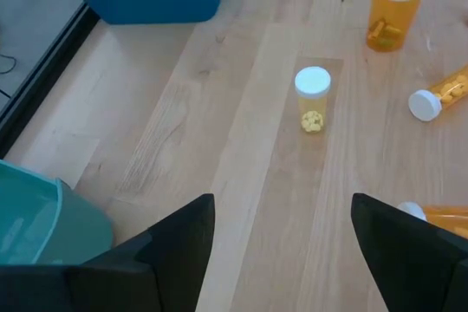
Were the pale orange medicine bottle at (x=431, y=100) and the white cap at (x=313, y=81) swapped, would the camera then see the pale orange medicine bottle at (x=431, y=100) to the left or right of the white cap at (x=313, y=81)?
left
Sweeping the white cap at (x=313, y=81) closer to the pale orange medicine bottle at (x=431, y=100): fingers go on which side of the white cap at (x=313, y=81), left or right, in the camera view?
left
